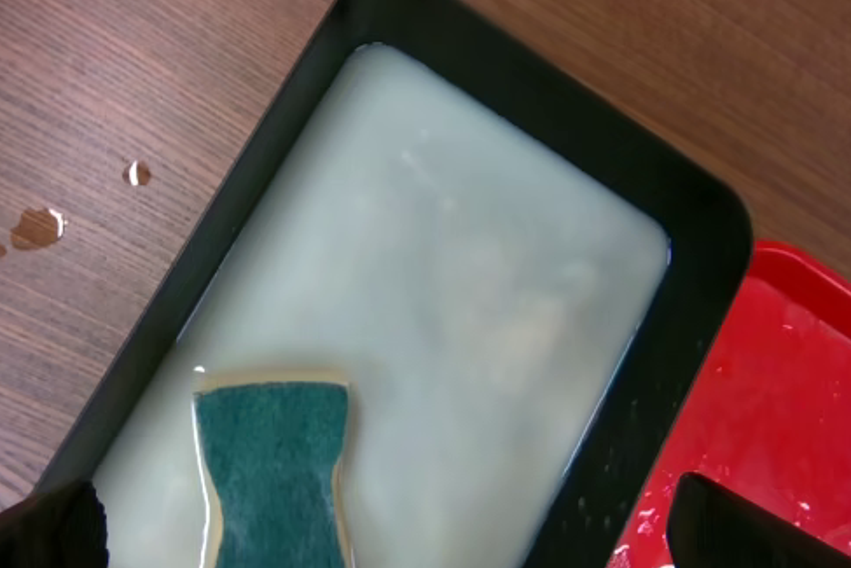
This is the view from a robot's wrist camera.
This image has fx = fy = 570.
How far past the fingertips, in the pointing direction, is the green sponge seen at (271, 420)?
Around 8.8 cm to go.
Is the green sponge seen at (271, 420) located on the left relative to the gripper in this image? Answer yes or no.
yes
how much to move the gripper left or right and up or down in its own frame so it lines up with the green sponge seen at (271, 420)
It's 3.9 cm to the left and 5.0 cm down in the gripper's frame.
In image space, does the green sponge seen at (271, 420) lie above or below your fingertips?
The green sponge seen at (271, 420) appears above the fingertips in the 2D image.
